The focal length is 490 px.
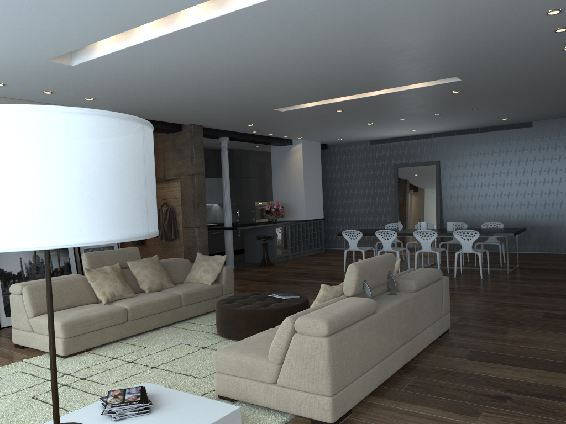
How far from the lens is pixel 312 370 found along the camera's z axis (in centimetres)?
311

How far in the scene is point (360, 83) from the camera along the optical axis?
6.61 m

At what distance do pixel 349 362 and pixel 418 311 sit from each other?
1.33 meters

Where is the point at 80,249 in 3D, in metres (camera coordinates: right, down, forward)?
(-3.01, 0.56, 7.30)

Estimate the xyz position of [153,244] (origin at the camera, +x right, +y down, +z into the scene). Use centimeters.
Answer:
(-270, 69, 1024)

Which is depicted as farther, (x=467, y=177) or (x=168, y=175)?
(x=467, y=177)

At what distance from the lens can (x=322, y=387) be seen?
307cm

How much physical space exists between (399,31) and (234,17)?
1.58 metres

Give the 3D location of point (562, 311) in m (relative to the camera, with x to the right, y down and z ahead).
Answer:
(3.29, 1.17, 5.77)

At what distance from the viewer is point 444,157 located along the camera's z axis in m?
12.3

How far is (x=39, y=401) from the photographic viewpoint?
146 inches

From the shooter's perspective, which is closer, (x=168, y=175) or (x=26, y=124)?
(x=26, y=124)

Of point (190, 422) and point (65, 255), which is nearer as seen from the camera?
point (190, 422)

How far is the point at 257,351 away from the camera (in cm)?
348

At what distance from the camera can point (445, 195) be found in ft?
40.3

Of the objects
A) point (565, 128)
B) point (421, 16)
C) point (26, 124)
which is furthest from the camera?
point (565, 128)

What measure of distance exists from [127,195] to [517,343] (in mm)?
4388

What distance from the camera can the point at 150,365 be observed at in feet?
14.6

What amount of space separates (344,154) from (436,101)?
570cm

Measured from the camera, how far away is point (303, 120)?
372 inches

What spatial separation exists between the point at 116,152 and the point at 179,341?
4148 millimetres

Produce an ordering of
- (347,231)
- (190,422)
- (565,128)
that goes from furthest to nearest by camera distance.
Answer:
(565,128), (347,231), (190,422)

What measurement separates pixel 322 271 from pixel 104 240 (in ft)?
28.3
